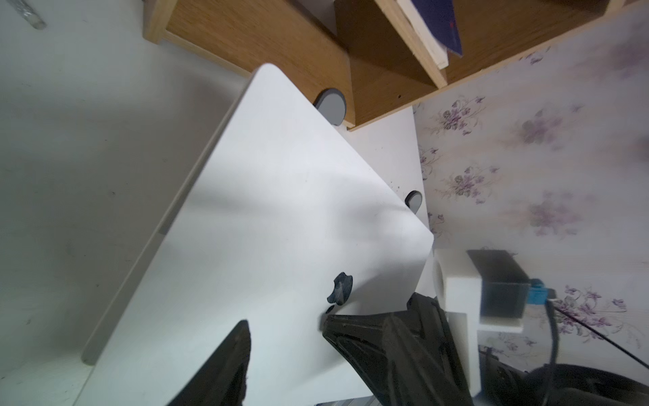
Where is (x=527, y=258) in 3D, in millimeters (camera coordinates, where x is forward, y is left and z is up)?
(629, -574, -151)

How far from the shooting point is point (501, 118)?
67.6 cm

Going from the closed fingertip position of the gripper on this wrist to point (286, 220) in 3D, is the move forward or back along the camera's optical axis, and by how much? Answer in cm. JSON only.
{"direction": "forward", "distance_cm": 6.8}

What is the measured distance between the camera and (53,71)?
0.526ft

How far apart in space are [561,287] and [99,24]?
961 mm

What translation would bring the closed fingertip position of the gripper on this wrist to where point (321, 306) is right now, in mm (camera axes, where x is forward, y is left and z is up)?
(100, -1, -35)

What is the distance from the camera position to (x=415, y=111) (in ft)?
2.764

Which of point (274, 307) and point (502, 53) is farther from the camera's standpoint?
point (502, 53)

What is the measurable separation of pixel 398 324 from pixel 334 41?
439 millimetres

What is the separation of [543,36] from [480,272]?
0.285 m

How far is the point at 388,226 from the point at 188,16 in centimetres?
28.0

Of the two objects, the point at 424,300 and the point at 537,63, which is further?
the point at 537,63

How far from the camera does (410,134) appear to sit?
69.8 cm

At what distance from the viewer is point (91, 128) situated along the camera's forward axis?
171 mm

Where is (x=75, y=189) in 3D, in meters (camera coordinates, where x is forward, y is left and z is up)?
(0.160, 0.173, 0.007)

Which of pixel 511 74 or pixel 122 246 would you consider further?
pixel 511 74

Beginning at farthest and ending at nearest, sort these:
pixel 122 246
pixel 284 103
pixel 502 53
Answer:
1. pixel 502 53
2. pixel 122 246
3. pixel 284 103

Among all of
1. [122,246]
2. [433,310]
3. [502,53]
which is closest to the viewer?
[122,246]

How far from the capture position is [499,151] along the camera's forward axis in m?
0.678

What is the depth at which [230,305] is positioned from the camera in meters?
0.145

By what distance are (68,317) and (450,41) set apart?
0.414 meters

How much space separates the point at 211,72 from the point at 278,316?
24.1 cm

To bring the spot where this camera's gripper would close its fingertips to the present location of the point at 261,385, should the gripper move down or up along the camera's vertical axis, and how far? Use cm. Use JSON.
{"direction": "down", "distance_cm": 7.9}

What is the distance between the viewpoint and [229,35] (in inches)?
9.79

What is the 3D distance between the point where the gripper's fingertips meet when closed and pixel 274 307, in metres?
0.082

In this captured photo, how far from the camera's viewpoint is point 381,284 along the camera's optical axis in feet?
0.830

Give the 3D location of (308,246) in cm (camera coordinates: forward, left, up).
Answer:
(18.0, 1.0, -3.4)
